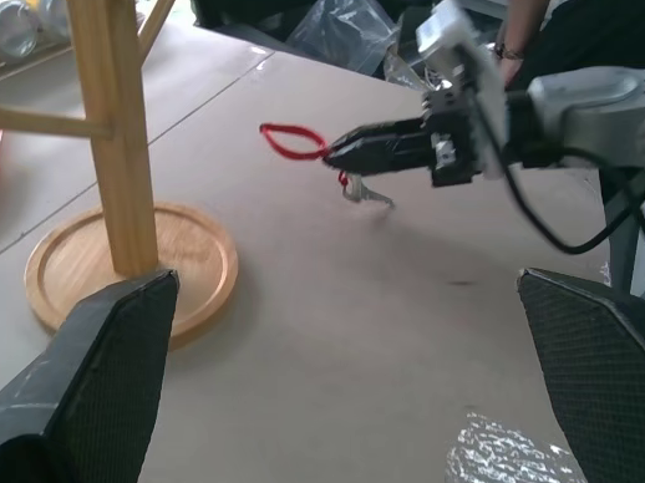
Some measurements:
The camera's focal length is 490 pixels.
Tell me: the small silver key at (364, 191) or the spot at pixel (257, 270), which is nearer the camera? the spot at pixel (257, 270)
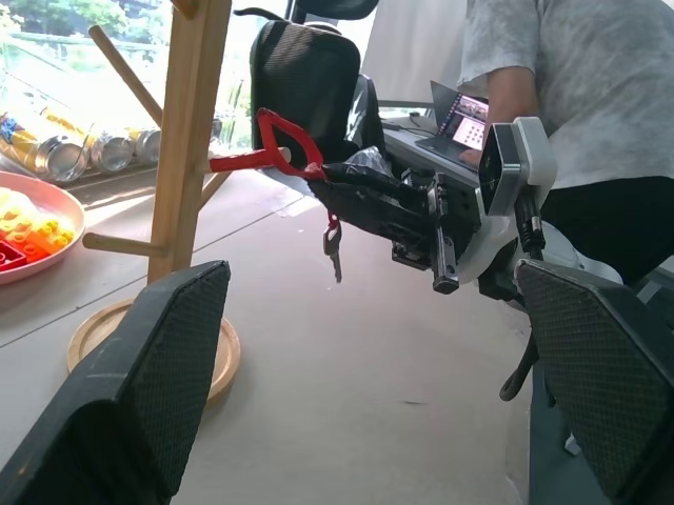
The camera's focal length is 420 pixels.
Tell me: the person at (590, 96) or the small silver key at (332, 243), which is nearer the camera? the small silver key
